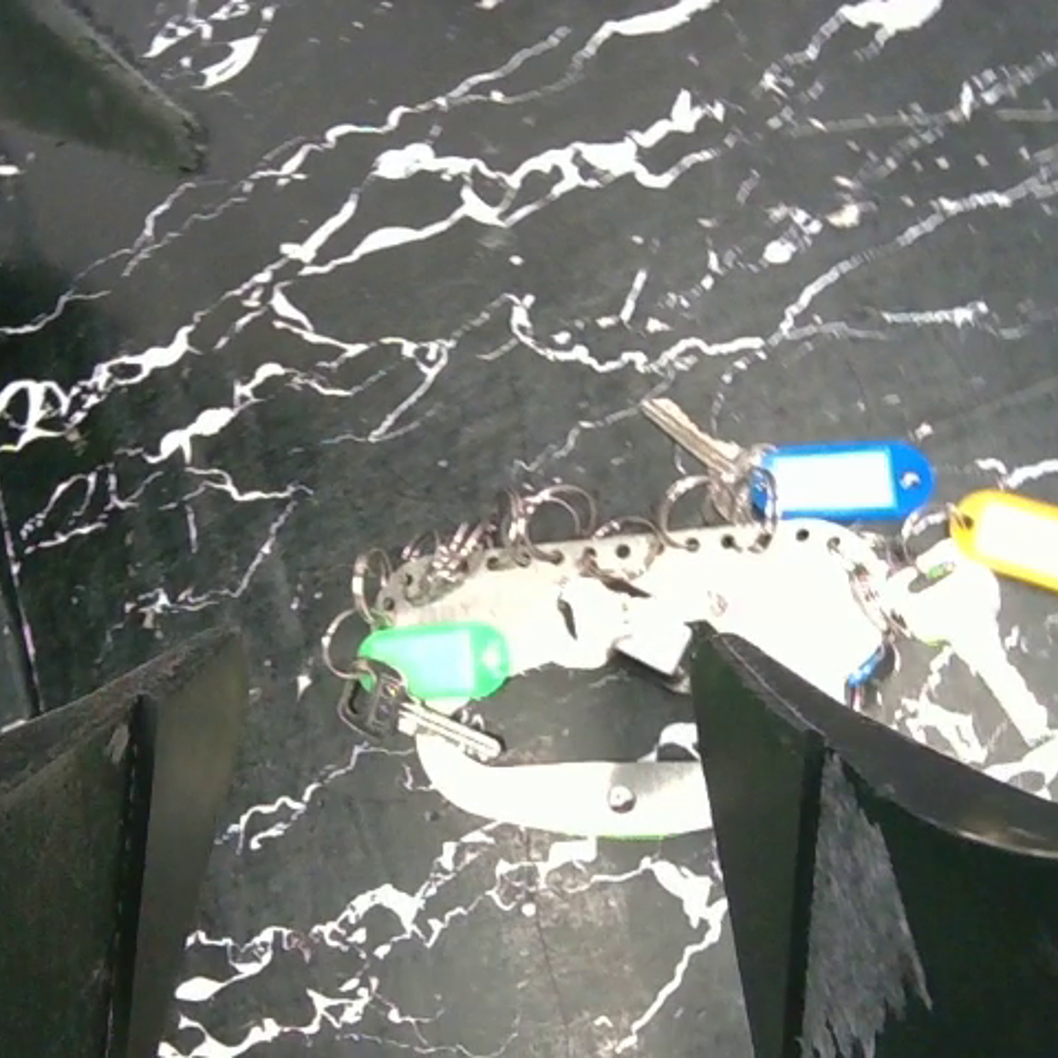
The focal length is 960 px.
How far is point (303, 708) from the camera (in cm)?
30.1
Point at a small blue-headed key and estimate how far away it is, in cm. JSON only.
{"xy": [854, 479], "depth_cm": 26.6}
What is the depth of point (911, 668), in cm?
25.6
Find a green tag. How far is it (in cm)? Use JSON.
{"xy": [446, 655], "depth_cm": 28.5}
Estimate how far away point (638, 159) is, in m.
0.304
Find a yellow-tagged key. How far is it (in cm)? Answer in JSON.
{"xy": [1037, 541], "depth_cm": 25.0}
